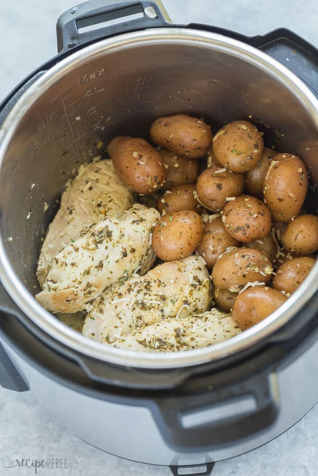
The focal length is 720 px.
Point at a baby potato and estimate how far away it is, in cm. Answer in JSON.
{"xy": [285, 186], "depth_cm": 56.8}
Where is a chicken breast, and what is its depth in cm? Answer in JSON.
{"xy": [150, 299], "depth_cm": 56.7}
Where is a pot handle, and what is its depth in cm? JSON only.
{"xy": [218, 414], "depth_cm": 45.8}
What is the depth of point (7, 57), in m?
0.766
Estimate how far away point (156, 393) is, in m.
0.465
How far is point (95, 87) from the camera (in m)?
0.582
